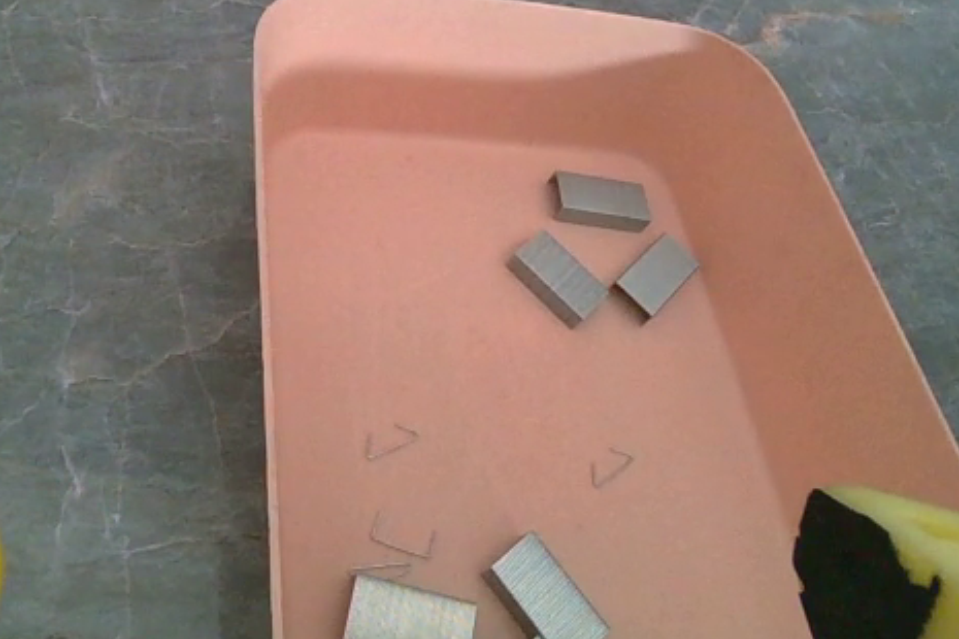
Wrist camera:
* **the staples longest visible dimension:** 0.02 meters
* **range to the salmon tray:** 0.20 meters
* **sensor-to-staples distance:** 0.20 meters
